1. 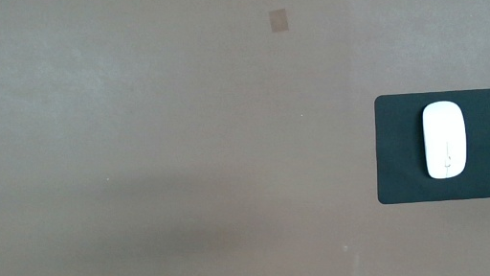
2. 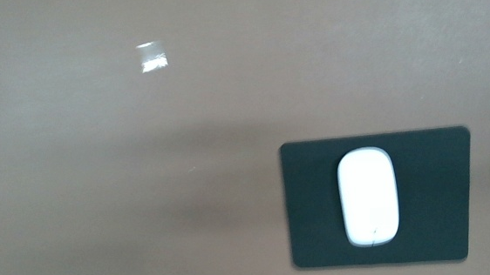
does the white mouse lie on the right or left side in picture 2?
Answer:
right
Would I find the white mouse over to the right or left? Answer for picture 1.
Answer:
right
